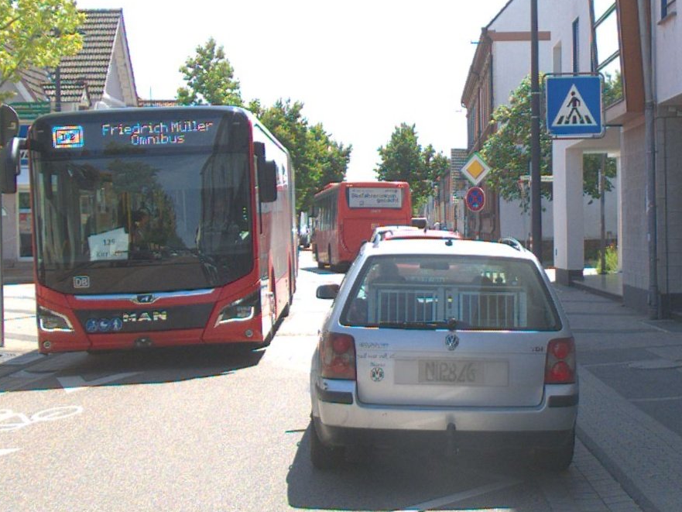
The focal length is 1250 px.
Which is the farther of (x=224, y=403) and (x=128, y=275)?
(x=128, y=275)

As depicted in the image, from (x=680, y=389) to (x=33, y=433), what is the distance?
582 cm

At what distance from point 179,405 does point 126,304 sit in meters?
3.38

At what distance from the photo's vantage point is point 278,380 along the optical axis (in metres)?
13.0

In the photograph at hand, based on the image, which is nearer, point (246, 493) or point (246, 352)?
point (246, 493)

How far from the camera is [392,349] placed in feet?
24.0

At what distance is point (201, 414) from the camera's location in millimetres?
10787

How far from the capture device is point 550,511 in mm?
6918

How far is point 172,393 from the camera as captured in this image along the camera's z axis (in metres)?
12.4

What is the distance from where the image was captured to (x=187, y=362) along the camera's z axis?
1508 cm

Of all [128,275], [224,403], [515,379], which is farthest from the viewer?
[128,275]

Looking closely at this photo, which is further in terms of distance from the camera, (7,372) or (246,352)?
(246,352)

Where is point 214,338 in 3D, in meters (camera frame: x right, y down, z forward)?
(-1.44, 0.90, 14.56)

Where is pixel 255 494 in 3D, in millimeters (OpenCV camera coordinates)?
(-495, 1338, 7462)

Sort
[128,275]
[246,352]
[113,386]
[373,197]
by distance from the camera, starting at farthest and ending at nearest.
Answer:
[373,197] → [246,352] → [128,275] → [113,386]

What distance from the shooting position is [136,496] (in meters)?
7.55

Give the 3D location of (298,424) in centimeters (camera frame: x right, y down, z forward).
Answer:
(-34, 130, 1029)

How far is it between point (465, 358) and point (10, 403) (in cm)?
627

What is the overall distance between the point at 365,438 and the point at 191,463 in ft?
5.63

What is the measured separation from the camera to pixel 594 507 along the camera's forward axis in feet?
22.9

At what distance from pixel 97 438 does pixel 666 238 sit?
11.7 meters

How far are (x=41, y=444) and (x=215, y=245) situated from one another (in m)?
5.22

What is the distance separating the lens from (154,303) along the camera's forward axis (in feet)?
47.7
